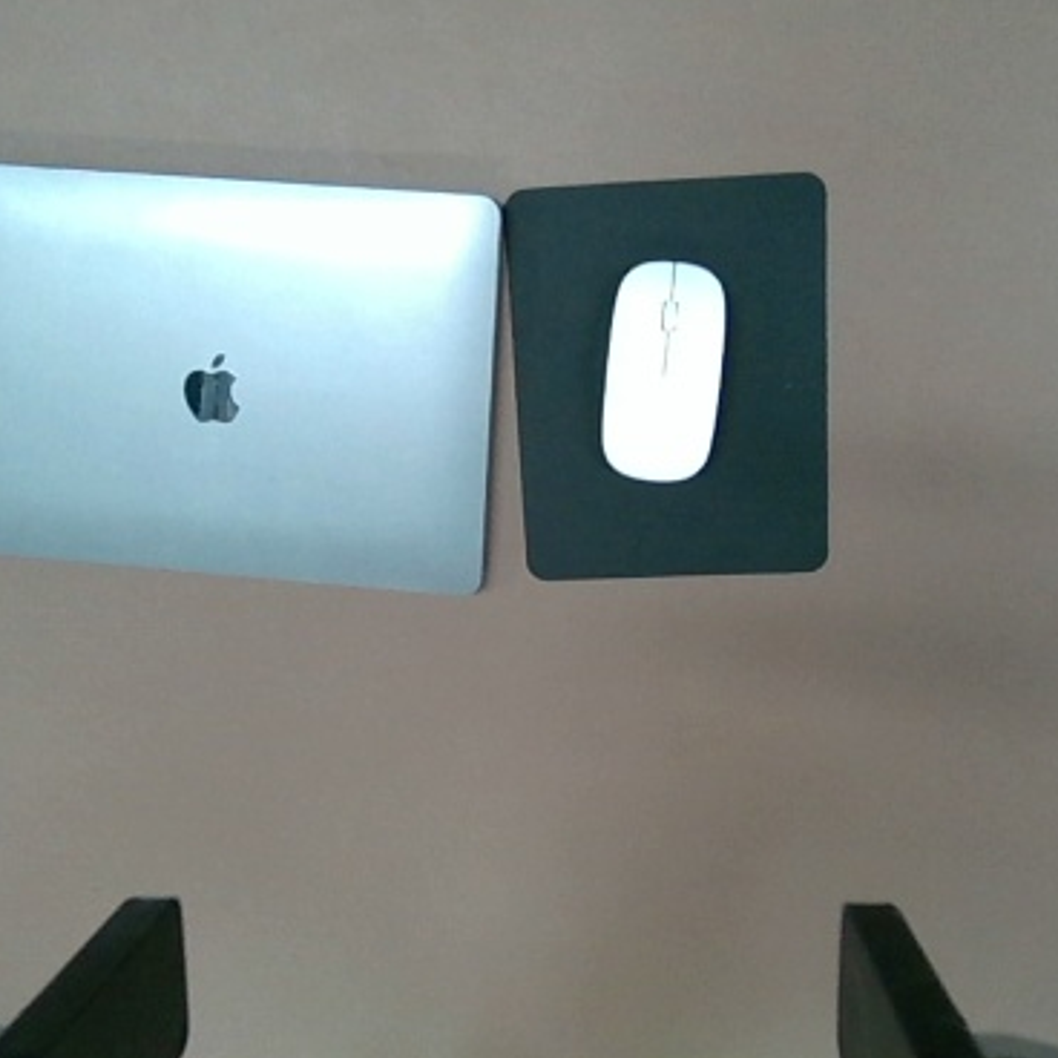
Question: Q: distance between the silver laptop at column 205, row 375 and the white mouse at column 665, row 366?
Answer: The white mouse at column 665, row 366 lies at a distance from the silver laptop at column 205, row 375 of about 25 centimeters.

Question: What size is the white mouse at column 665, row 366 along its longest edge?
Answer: At its longest, the white mouse at column 665, row 366 measures roughly 11 centimeters.

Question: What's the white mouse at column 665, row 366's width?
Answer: To grasp the white mouse at column 665, row 366, the gripper must open about 6 centimeters.

